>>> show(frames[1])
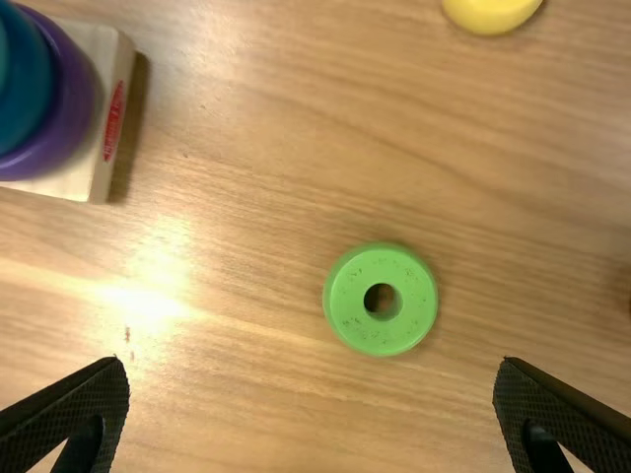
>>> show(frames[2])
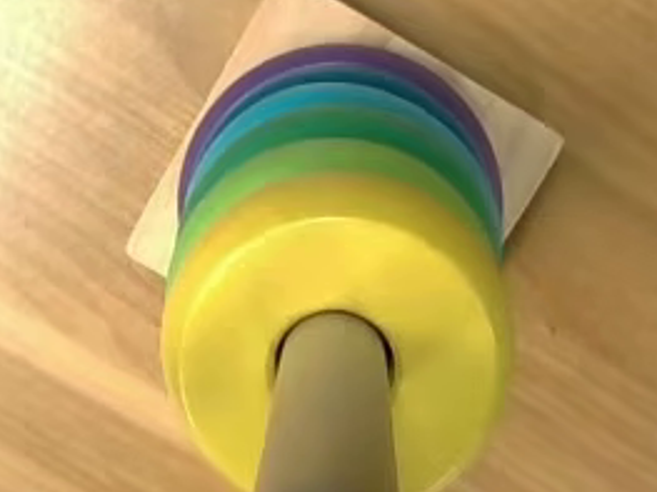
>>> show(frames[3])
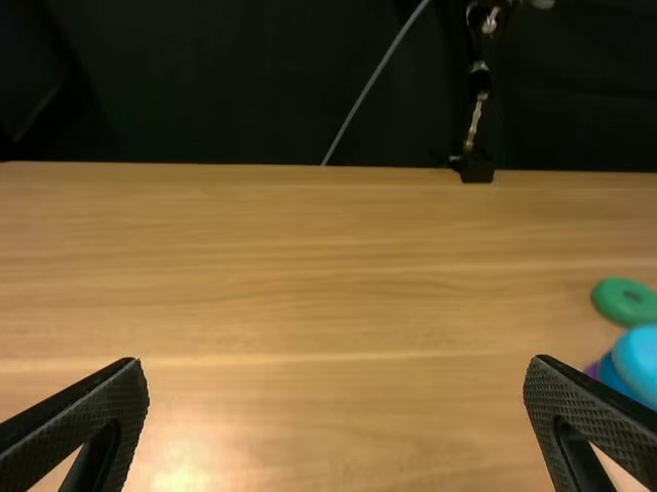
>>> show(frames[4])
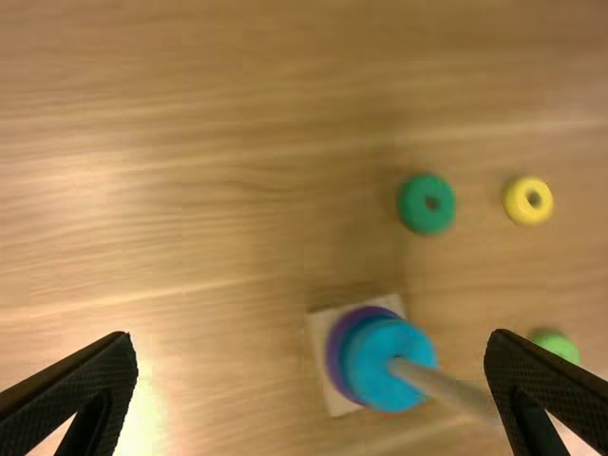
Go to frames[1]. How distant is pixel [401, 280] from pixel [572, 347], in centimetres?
Around 10cm
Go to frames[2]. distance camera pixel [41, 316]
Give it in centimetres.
Around 28cm
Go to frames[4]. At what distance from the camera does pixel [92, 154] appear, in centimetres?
Around 31cm
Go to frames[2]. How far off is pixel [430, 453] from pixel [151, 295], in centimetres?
Around 15cm
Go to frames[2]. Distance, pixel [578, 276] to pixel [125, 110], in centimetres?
Around 13cm
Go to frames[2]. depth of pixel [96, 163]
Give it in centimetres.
Around 27cm
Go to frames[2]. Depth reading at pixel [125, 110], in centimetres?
Around 26cm
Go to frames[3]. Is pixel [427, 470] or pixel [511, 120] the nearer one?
Pixel [427, 470]
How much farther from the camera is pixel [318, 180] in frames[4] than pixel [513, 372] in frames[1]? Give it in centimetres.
26cm
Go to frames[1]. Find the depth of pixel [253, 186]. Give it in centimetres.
Around 19cm
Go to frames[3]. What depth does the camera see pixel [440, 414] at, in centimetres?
Around 28cm
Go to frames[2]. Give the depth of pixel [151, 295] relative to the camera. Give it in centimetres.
Around 27cm
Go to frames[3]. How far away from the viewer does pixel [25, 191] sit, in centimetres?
Around 49cm
